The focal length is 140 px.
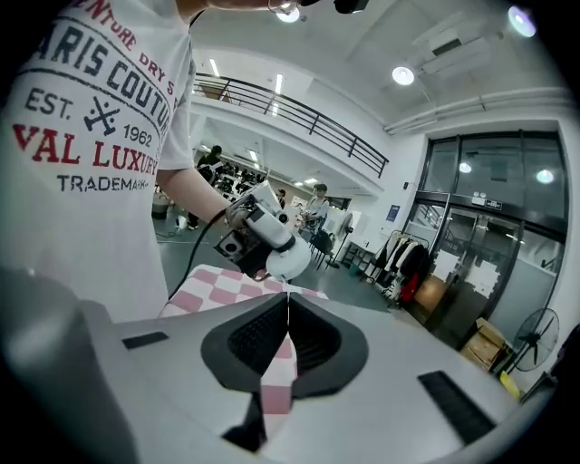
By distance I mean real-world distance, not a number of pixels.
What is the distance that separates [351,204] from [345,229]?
2.075 metres

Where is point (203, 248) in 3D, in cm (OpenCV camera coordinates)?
(-140.2, 34.2, 199.4)

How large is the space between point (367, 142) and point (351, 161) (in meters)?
1.100

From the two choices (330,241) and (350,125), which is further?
(350,125)

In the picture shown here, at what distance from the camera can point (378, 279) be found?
3.203 m

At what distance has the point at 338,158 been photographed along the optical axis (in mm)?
3274

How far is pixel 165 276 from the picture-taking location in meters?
1.173

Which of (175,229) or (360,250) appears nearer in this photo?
(175,229)

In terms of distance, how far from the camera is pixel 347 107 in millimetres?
3189

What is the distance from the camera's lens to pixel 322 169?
156.62 inches

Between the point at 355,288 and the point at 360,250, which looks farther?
the point at 360,250

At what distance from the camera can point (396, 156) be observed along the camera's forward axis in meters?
3.377

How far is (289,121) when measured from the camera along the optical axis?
305.2 centimetres

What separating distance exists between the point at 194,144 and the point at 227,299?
389.8 centimetres

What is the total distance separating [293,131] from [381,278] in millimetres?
4462

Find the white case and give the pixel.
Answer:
[287, 261]

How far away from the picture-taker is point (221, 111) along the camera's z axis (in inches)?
100.17

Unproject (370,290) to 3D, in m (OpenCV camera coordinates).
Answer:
(1.828, 1.434, 2.708)
